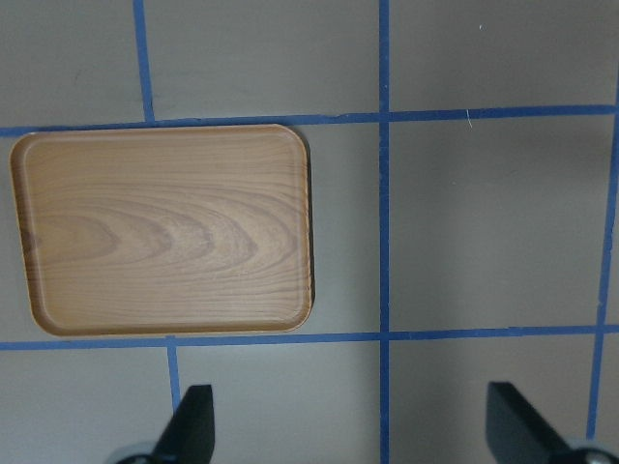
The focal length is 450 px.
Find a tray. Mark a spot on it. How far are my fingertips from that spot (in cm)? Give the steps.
Where the fingertips would meet: at (346, 394), depth: about 16.0 cm
Tray: at (160, 231), depth: about 48.4 cm
Forward = object depth - fingertip depth = 48.4 - 16.0 = 32.4 cm
Right of the fingertips: about -17.8 cm
Down from the fingertips: about -5.8 cm
Distance = sqrt(forward^2 + right^2 + down^2) = sqrt(32.4^2 + (-17.8)^2 + (-5.8)^2) = 37.4 cm
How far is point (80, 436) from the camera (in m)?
0.533
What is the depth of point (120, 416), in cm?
52.7
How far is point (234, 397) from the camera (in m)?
0.521
